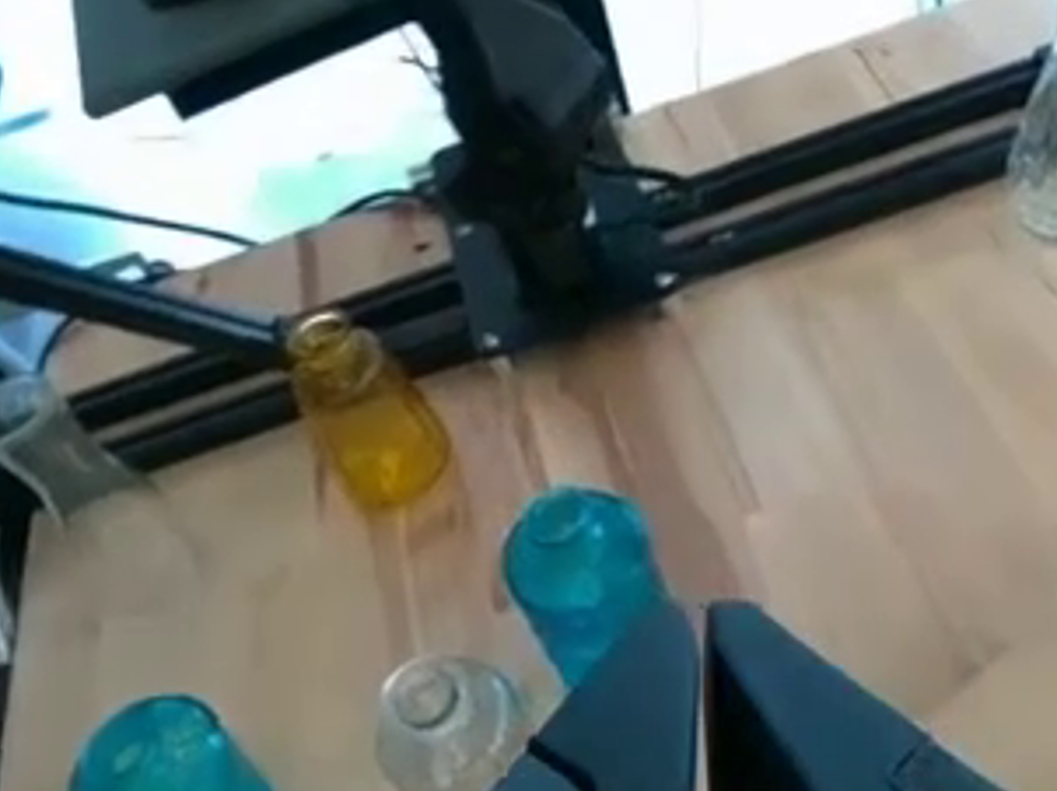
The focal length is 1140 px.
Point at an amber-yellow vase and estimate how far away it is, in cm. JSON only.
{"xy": [365, 407], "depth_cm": 58.8}
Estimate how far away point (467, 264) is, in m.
0.715
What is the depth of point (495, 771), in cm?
44.7
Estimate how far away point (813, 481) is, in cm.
57.5
